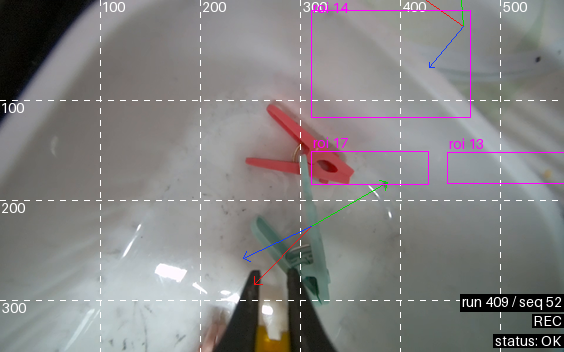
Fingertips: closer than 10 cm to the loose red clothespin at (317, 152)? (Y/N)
Y

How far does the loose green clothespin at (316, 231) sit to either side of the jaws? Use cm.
I'd say 2.1 cm right.

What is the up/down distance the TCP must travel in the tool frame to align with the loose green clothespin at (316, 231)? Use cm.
Nudge it 1.4 cm up.

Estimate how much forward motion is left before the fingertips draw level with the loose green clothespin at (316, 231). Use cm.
1.7 cm or so.

